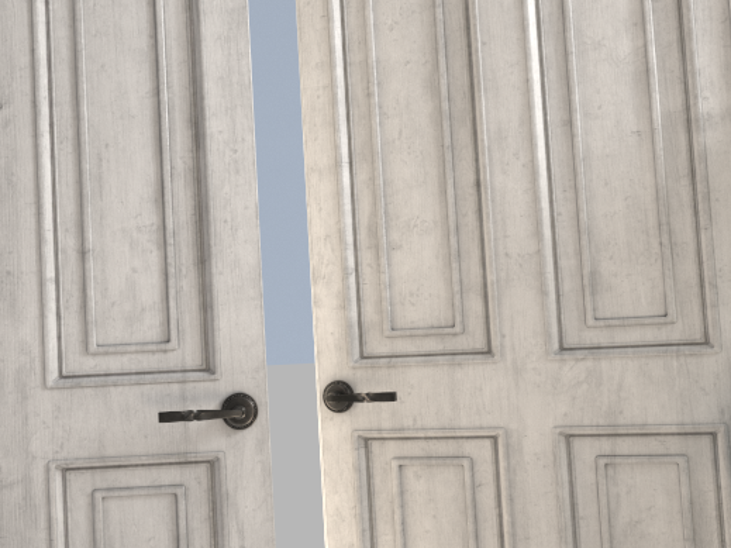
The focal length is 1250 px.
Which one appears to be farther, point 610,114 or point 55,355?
point 610,114

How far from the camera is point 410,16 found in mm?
3089

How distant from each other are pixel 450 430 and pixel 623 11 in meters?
1.06

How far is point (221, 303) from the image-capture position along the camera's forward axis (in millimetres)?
2723

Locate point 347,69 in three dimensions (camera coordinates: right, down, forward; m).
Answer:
(-0.05, -0.52, 3.14)

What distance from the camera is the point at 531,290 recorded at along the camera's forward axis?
295 centimetres

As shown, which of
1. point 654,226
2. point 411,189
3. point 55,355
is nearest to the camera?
point 55,355

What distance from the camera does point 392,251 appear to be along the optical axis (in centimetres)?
309

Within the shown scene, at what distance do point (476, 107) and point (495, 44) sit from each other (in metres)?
0.16

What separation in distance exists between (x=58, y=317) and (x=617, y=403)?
50.0 inches

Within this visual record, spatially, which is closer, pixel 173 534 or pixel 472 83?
pixel 173 534

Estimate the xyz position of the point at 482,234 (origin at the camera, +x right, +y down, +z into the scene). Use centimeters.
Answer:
(28, -10, 302)

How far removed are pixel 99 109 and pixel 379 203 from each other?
0.74 meters

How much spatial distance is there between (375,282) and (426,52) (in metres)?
0.58

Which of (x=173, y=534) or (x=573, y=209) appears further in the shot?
(x=573, y=209)

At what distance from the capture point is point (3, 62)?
2712 millimetres

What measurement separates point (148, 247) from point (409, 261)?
26.6 inches

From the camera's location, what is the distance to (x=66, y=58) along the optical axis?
274 cm

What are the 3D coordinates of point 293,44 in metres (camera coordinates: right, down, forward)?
(-2.46, -7.87, 42.49)

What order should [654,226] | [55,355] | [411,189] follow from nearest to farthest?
[55,355], [654,226], [411,189]

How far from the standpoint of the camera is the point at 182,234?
9.00ft

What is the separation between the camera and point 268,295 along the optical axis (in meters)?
44.1

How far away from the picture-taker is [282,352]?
4428 centimetres
